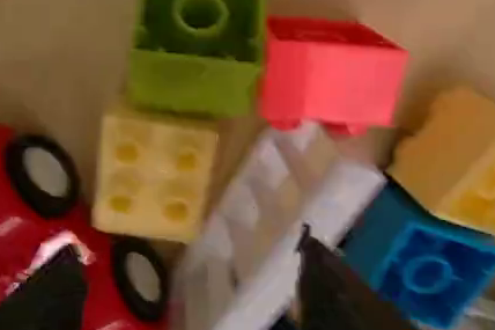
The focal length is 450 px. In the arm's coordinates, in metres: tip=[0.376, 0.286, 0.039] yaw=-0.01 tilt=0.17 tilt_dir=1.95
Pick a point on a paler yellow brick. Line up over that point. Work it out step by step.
Paler yellow brick: at (156, 173)
Spot straight below the gripper: (199, 184)
Gap right in the picture ~ -0.012 m
Gap up in the picture ~ 0.004 m
Picture right, in the arm's axes = (cos(yaw), sin(yaw)) = (cos(-0.01), sin(-0.01)) = (1.000, -0.010)
Picture up, in the arm's axes = (-sin(yaw), cos(yaw)) = (0.010, 1.000)
Move = gap right * picture right + gap up * picture up = -0.012 * (1.000, -0.010) + 0.004 * (0.010, 1.000) = (-0.012, 0.004) m
New position = tip + move = (0.376, 0.286) + (-0.012, 0.004) = (0.364, 0.290) m
Length of the move = sqrt((-0.012)**2 + 0.004**2) = 0.013 m
Lined up before moving (within 0.02 m)? 0.013 < 0.02, so yes
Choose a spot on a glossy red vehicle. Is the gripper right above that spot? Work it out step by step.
Glossy red vehicle: at (64, 236)
Spot straight below the gripper: (199, 184)
Gap right in the picture ~ -0.041 m
Gap up in the picture ~ -0.016 m
Picture right, in the arm's axes = (cos(yaw), sin(yaw)) = (cos(-0.01), sin(-0.01)) = (1.000, -0.010)
Picture up, in the arm's axes = (-sin(yaw), cos(yaw)) = (0.010, 1.000)
Move = gap right * picture right + gap up * picture up = -0.041 * (1.000, -0.010) + (-0.016) * (0.010, 1.000) = (-0.041, -0.016) m
New position = tip + move = (0.376, 0.286) + (-0.041, -0.016) = (0.335, 0.270) m
Length of the move = sqrt((-0.041)**2 + (-0.016)**2) = 0.044 m
Lined up (within 0.02 m)? 0.044 >= 0.02, so no
